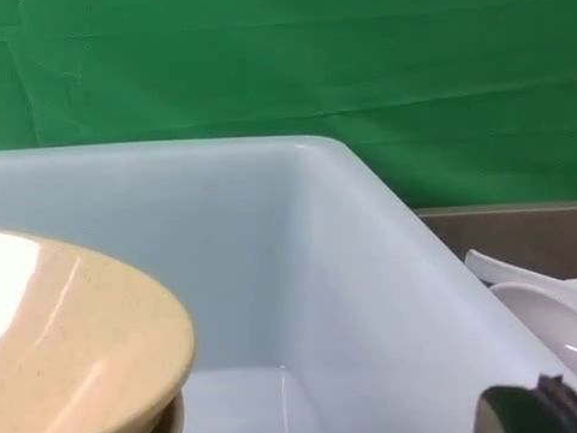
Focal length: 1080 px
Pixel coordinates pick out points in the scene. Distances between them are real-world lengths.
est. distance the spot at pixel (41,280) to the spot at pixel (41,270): 0.005 m.
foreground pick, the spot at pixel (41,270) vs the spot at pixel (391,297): The spot at pixel (41,270).
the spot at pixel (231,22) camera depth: 0.760 m.
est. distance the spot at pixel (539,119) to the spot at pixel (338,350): 0.274 m.
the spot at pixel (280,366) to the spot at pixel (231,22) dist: 0.244 m.
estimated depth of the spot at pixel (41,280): 0.414 m.
